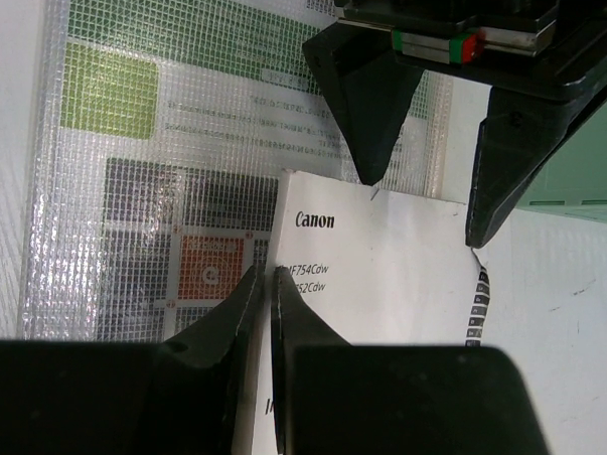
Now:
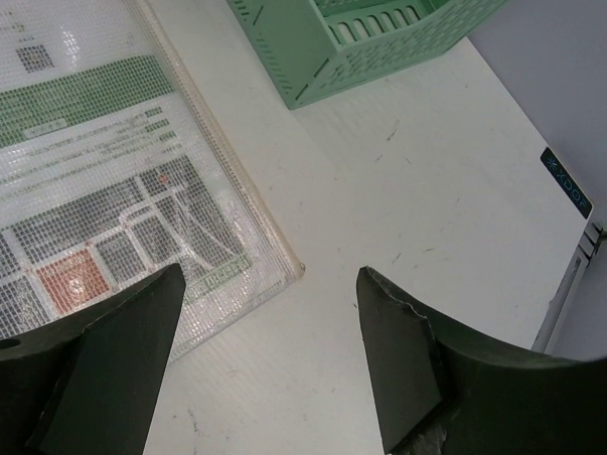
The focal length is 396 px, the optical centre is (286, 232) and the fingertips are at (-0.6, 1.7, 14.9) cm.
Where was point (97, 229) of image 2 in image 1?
[266, 223]
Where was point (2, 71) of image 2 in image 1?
out of view
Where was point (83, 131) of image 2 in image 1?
[317, 106]
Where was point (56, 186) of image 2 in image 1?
[256, 151]
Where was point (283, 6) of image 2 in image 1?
out of view
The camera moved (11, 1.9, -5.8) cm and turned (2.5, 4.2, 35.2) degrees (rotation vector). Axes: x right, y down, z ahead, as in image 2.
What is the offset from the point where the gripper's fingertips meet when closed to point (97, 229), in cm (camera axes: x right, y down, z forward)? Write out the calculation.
In image 1: (266, 223)
Lens distortion: small
Corrected for the turn = (266, 223) rotated by (-2.5, -4.2, -35.2) degrees = (242, 261)
Disparity in x = 242 − 97 = 145 px
Pixels from centre = 242 − 286 = -44 px
Depth = (focal length × move right − pixels from centre × move ahead) ÷ disparity = (396 × 11 − (-44) × (-5.8)) ÷ 145 = (4356 − 255.2) ÷ 145 = 4100.8 ÷ 145 = 28.3 cm
Right of the camera = (x − centre x) × depth ÷ focal length = (97 − 286) × 28.3 ÷ 396 = -13.5 cm
Down from the camera = (y − centre y) × depth ÷ focal length = (229 − 232) × 28.3 ÷ 396 = -0.2 cm
From the fingertips = (right, down, depth) − fingertips = (-13.5, -0.2, 28.3) − (-0.6, 1.7, 14.9) = (-12.9, -1.9, 13.4) cm
Is that point where the fingertips would close? no
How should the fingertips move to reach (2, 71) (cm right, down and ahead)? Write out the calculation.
In image 1: out of view, so can't triangulate
Estimated depth ≈ 27.4 cm
Right of the camera ≈ -19.9 cm
Down from the camera ≈ -11.3 cm
From the fingertips = (right, down, depth) − fingertips = (-19.9, -11.3, 27.4) − (-0.6, 1.7, 14.9) = (-19.3, -13.0, 12.5) cm
Is that point where the fingertips would close? no
